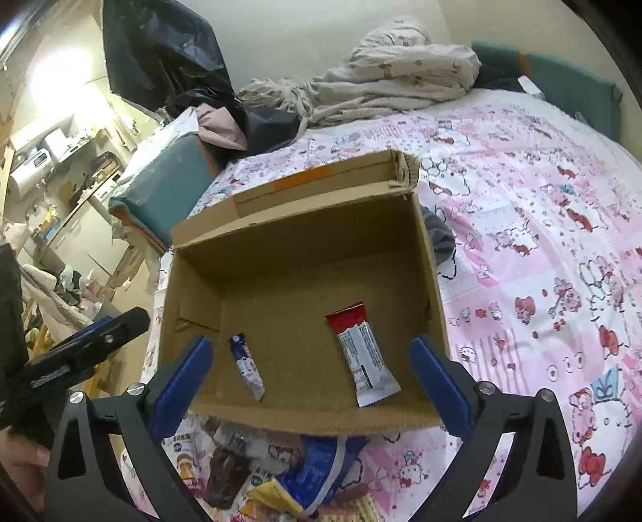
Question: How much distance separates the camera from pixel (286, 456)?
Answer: ~211 millimetres

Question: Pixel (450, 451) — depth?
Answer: ~155 millimetres

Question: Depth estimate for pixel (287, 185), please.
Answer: ~393 millimetres

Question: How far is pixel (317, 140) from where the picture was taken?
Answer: ~753 millimetres

